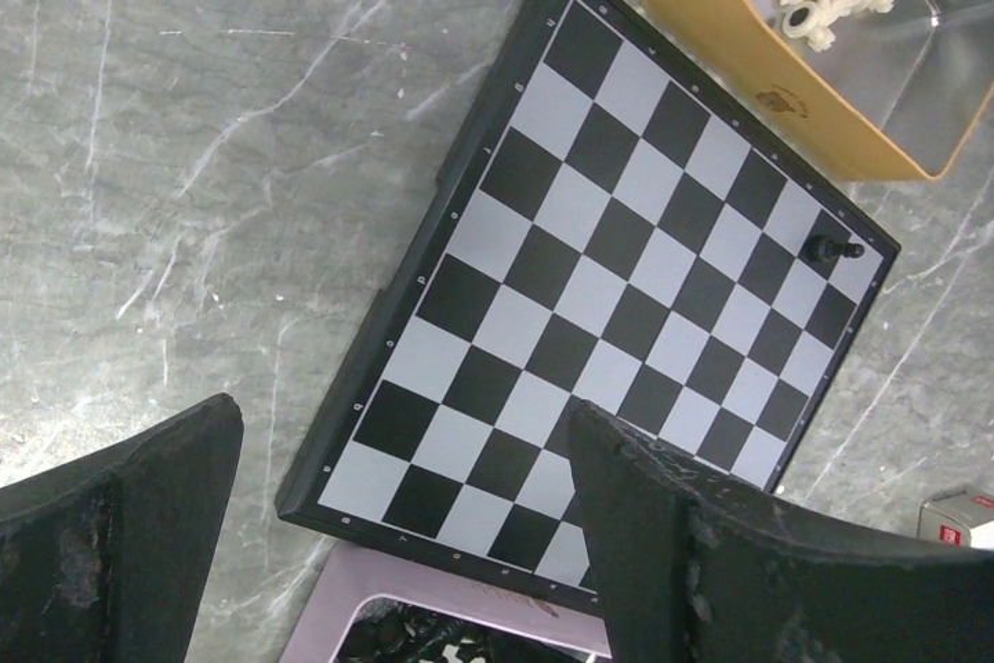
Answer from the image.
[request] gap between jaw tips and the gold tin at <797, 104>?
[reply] 280 millimetres
